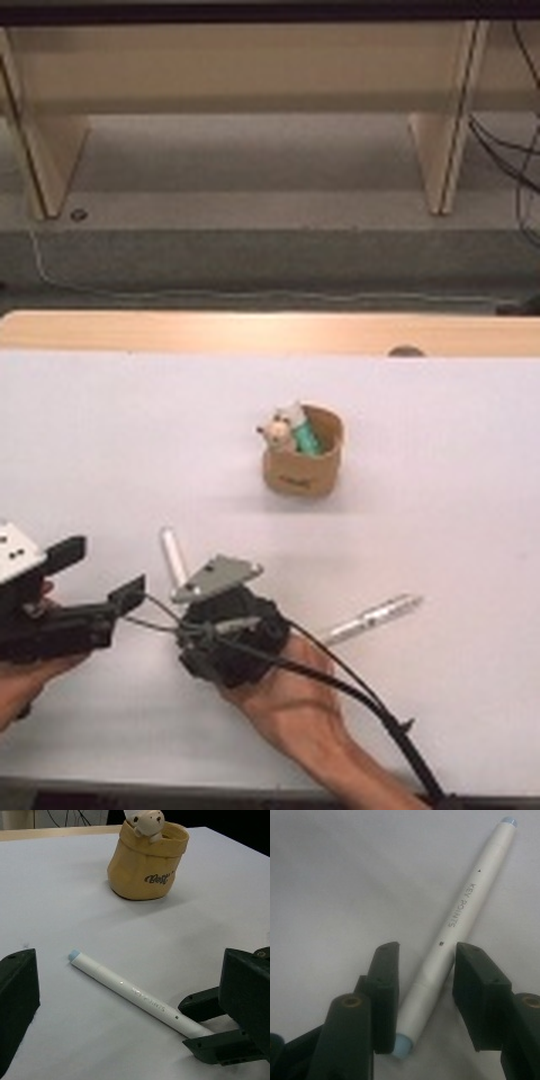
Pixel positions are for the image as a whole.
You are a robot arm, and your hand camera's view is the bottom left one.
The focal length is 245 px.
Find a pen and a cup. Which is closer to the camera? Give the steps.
Pen: at (125, 988), depth ≈ 18.8 cm
Cup: at (146, 863), depth ≈ 26.7 cm
Depths: 18.8 < 26.7
Closer: pen
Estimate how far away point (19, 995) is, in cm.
8.0
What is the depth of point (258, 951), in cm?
17.9
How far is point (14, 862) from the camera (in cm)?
32.5
